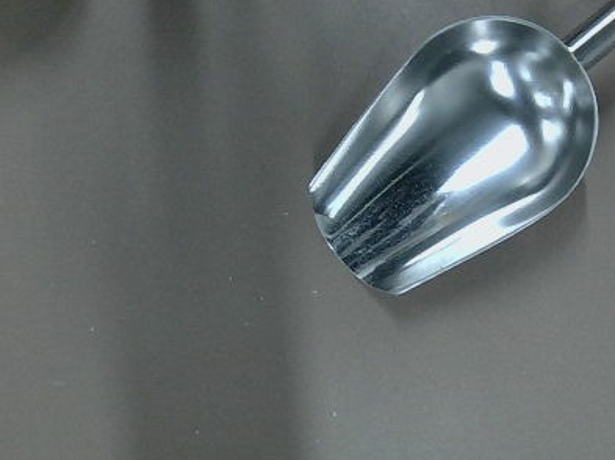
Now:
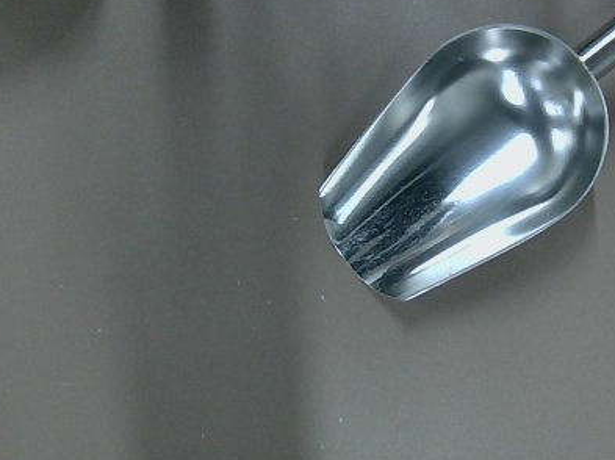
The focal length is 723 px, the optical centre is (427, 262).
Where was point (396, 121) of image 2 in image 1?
[386, 114]
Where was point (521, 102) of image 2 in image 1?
[511, 93]
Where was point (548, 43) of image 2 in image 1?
[536, 34]
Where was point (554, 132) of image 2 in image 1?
[544, 123]
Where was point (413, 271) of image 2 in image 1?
[406, 264]
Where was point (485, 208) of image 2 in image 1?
[477, 200]
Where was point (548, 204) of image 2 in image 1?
[540, 195]
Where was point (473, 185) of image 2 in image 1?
[464, 177]
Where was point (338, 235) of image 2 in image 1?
[330, 229]
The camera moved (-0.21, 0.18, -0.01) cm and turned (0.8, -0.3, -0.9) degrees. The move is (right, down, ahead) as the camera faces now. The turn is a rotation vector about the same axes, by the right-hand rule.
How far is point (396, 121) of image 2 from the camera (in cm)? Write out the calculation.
In image 1: (386, 114)
Lens distortion: small
Corrected for the turn = (386, 114) rotated by (-0.8, 0.3, 0.9) degrees = (392, 124)
Shift in x = 392 - 396 = -4 px, too small to triangulate
Estimated depth ~ 34.1 cm
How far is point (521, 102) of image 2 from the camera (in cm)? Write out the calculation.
In image 1: (511, 93)
Lens distortion: small
Corrected for the turn = (511, 93) rotated by (-0.8, 0.3, 0.9) degrees = (517, 105)
Shift in x = 517 - 521 = -4 px, too small to triangulate
Estimated depth ~ 34.0 cm
